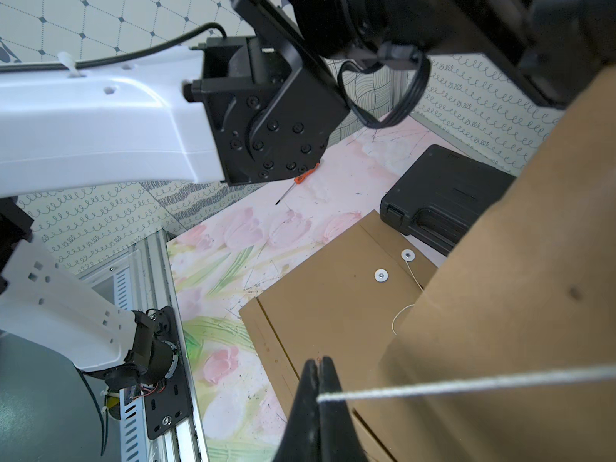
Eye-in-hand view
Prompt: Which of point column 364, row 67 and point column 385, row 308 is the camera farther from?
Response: Point column 385, row 308

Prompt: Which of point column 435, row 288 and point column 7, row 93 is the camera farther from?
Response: Point column 7, row 93

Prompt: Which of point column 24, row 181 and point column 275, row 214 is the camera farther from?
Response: Point column 275, row 214

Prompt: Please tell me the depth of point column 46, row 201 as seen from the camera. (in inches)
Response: Approximately 19.8 inches

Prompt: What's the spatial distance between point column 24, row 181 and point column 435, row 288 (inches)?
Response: Approximately 8.2 inches

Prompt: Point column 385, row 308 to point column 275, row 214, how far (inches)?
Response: Approximately 12.4 inches

